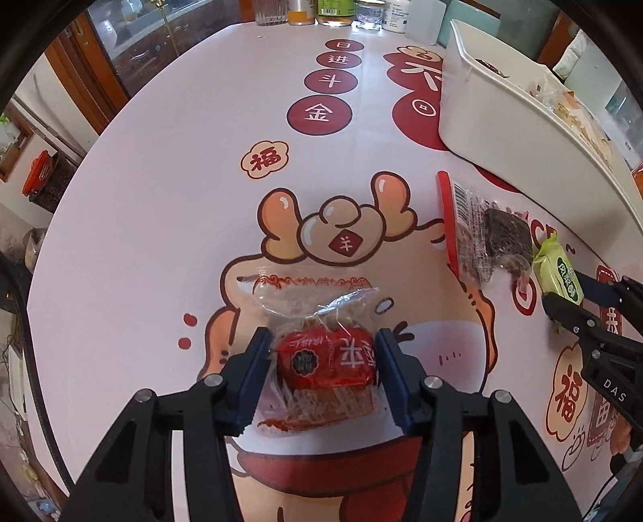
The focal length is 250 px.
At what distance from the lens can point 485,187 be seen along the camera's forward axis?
159 millimetres

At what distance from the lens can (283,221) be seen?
0.147 metres

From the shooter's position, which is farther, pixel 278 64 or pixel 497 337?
pixel 278 64

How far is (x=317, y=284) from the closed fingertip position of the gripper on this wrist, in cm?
2.8

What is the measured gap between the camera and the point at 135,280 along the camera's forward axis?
0.443 ft

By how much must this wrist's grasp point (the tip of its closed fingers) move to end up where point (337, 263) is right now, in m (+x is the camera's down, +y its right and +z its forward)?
(-0.040, 0.010, 0.008)

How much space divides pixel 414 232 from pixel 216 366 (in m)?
0.140

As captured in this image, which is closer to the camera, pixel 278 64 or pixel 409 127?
pixel 409 127

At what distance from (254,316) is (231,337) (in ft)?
0.059

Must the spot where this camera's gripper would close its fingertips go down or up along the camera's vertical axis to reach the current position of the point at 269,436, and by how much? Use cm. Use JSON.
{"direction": "down", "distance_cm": 5.3}

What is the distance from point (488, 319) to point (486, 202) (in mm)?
84

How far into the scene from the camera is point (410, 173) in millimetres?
159

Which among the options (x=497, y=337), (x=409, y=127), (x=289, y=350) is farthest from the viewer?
(x=409, y=127)

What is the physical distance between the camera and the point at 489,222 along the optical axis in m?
0.133

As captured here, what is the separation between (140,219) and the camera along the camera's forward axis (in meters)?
0.149

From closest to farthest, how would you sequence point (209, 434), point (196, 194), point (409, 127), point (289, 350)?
1. point (209, 434)
2. point (289, 350)
3. point (196, 194)
4. point (409, 127)

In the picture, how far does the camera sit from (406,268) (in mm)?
137

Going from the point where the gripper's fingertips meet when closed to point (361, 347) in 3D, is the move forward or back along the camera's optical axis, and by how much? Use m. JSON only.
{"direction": "back", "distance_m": 0.034}

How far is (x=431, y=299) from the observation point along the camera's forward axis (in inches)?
5.18

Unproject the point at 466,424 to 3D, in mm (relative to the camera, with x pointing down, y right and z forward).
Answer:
(53, 51, 62)

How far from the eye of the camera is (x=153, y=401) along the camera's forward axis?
62 millimetres

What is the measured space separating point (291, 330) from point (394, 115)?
0.648 feet

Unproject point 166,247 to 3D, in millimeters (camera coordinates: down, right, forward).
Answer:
(-17, -103, 142)

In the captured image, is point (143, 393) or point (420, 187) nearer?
point (143, 393)

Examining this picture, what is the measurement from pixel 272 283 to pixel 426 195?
11.7 centimetres

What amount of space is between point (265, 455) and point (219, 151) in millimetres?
210

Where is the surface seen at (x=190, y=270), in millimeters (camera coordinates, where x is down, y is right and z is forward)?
(-1, -79, 137)
